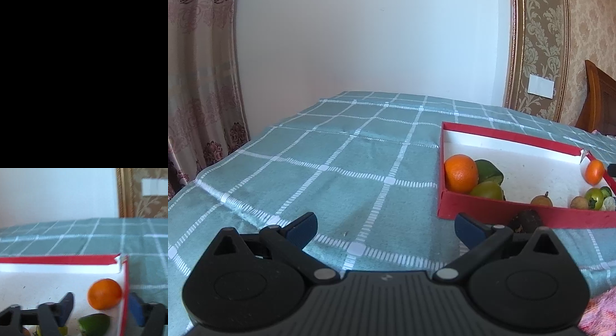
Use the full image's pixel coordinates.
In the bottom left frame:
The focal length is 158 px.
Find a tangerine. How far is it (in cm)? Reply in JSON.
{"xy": [104, 293], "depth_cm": 18.5}
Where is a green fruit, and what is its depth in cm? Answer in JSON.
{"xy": [94, 325], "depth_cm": 16.0}
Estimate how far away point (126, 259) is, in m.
0.255
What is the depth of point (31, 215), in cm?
80.8
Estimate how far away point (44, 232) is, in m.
0.520
